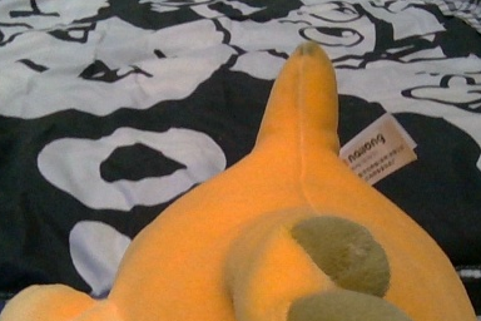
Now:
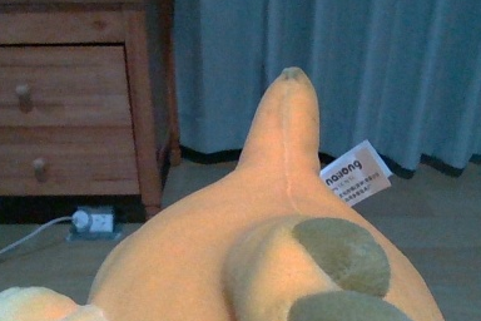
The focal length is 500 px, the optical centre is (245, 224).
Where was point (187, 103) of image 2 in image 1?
hidden
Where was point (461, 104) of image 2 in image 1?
hidden
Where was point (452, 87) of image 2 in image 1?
hidden
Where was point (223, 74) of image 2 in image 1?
hidden
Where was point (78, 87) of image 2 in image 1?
hidden
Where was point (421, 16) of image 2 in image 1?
hidden
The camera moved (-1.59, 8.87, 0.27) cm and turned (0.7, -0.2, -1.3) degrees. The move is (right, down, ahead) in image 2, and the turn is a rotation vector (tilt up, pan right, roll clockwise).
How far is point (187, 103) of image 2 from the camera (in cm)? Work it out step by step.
Match in image 1: hidden, so can't triangulate
Estimated depth ≈ 129.7 cm
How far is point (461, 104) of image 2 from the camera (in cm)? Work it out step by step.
Match in image 1: hidden, so can't triangulate
Estimated depth ≈ 128.1 cm
